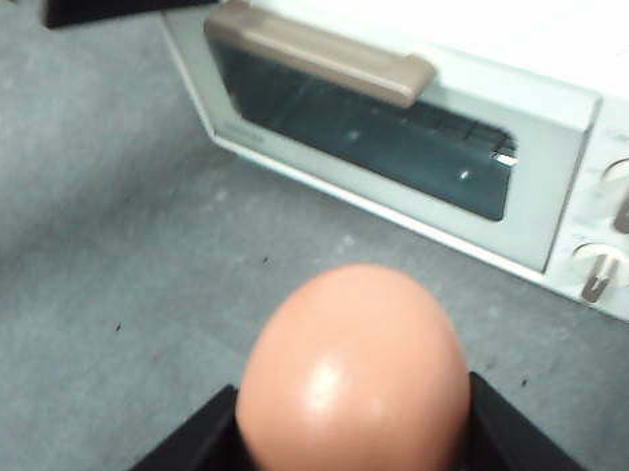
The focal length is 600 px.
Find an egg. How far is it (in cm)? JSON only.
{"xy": [354, 399], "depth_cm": 9.1}
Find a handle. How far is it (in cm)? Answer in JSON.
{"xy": [395, 79], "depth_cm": 30.0}
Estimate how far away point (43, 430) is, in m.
0.421
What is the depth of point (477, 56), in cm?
29.0
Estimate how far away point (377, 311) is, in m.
0.100
